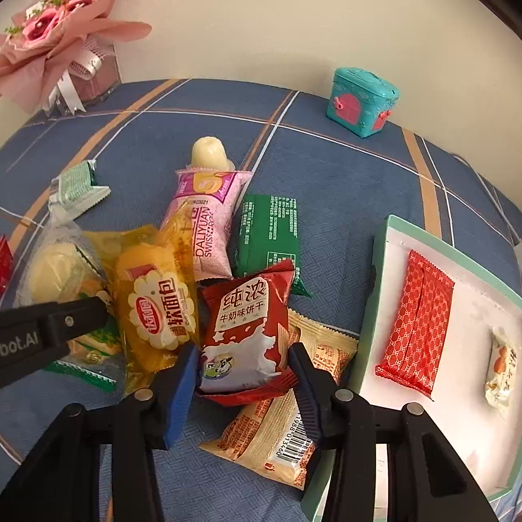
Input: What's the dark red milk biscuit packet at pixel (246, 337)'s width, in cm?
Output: 4.2 centimeters.
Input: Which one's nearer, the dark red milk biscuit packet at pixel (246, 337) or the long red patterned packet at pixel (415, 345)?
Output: The dark red milk biscuit packet.
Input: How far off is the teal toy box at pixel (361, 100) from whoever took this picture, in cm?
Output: 21.9 centimeters.
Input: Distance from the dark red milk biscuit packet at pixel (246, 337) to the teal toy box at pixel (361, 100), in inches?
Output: 12.4 inches.
